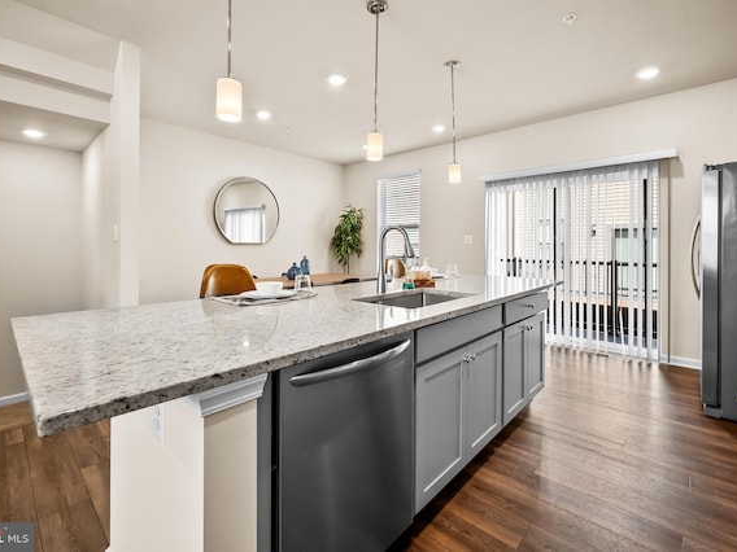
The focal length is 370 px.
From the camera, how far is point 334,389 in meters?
1.07

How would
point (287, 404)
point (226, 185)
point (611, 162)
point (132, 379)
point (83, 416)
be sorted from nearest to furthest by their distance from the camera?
point (83, 416)
point (132, 379)
point (287, 404)
point (611, 162)
point (226, 185)

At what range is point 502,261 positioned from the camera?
4870 mm

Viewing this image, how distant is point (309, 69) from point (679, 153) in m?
3.57

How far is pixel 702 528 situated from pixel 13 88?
14.7ft

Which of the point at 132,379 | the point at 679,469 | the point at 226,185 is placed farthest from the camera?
the point at 226,185

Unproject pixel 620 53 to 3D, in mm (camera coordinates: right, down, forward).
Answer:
(1958, -1730, 2953)

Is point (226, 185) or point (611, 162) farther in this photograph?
point (226, 185)

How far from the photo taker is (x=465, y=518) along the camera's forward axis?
1617 millimetres

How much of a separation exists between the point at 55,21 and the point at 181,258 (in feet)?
8.30

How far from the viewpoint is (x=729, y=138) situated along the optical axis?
11.3 ft

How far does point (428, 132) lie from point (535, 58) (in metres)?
1.94

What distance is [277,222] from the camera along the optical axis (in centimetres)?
548

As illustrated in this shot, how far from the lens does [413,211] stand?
5832mm

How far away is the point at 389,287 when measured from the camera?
2473 mm

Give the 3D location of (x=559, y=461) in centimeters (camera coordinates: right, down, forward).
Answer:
(104, 101, 206)

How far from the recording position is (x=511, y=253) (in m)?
4.78

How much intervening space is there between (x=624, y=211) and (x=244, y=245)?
4537 mm

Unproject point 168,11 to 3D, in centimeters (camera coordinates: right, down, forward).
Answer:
(-129, -170, 236)

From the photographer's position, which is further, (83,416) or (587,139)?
(587,139)

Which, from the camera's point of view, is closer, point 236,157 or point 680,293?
point 680,293

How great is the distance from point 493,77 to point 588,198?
181 centimetres

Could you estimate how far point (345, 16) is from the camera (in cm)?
246
